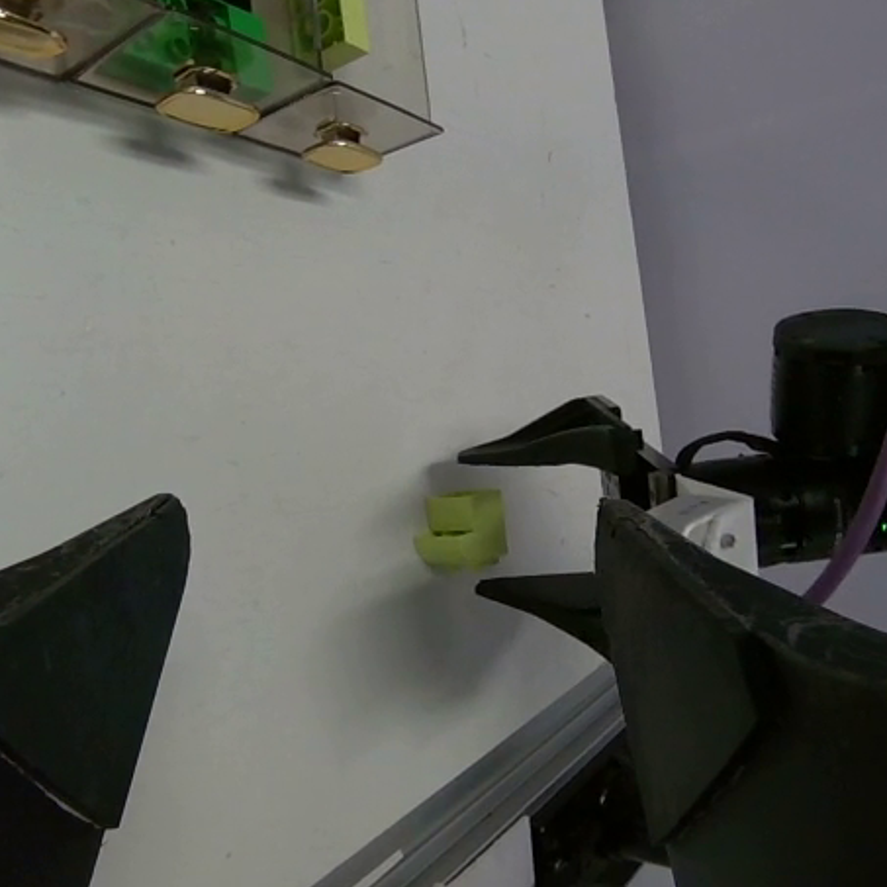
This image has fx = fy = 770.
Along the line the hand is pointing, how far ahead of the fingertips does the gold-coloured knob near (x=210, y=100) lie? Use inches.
Close to 7.8in.
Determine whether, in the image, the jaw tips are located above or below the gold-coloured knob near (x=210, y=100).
In the image, the jaw tips are below the gold-coloured knob near (x=210, y=100).
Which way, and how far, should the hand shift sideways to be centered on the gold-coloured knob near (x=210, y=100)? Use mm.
Around 75mm to the left.
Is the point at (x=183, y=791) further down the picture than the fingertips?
Yes.
